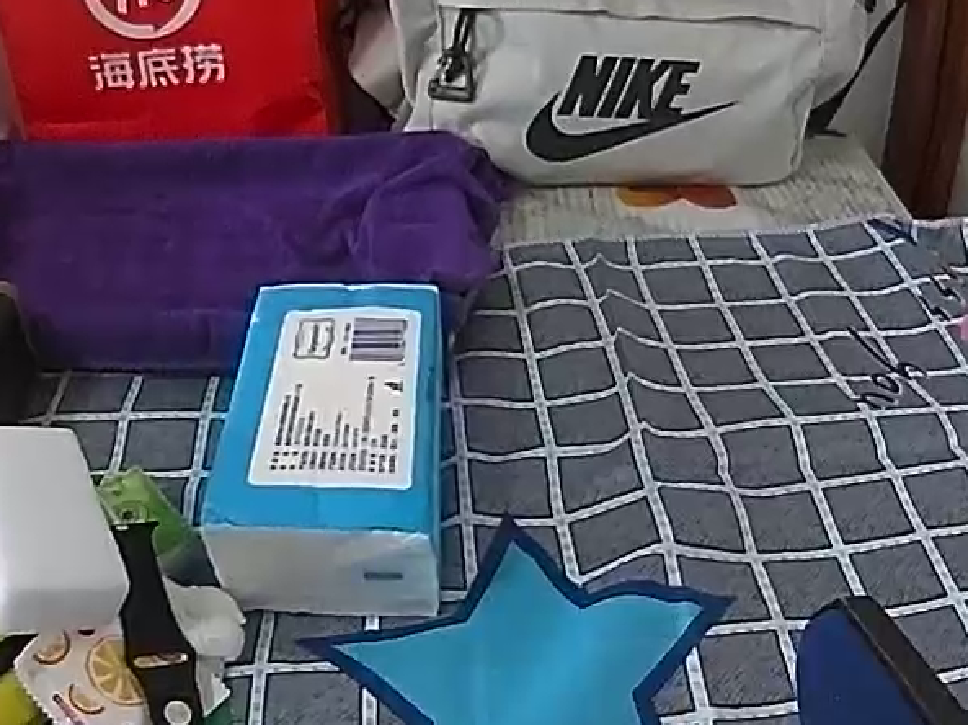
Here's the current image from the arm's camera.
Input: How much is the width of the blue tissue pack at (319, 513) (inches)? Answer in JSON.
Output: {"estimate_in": 3.6}
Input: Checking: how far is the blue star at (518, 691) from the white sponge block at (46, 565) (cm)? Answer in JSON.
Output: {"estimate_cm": 18.0}
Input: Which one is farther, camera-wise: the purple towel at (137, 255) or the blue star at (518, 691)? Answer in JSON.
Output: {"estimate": "purple towel"}
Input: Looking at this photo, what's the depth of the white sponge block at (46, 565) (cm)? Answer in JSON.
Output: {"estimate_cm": 33.4}
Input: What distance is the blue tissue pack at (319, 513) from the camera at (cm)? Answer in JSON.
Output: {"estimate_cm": 37.5}
